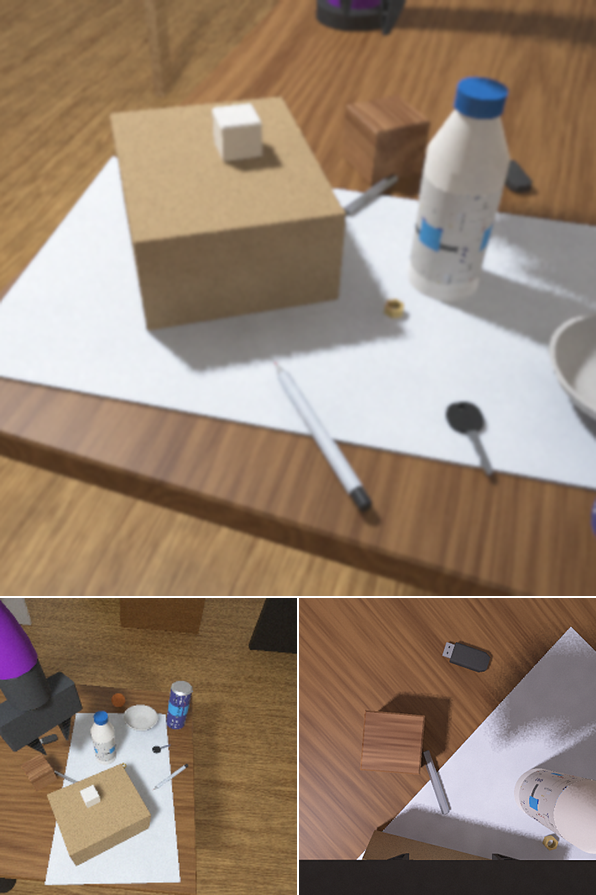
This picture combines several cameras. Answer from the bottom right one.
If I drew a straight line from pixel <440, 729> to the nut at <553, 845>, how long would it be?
~17.3 centimeters

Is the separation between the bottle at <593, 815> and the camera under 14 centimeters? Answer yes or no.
no

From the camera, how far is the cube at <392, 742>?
~24.9 centimeters

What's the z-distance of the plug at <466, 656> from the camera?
~29.7 centimeters

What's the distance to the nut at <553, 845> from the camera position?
~31.7 centimeters

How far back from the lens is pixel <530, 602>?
~31.4 centimeters

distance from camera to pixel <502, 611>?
~31.1 centimeters

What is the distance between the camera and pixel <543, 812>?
~24.3 centimeters

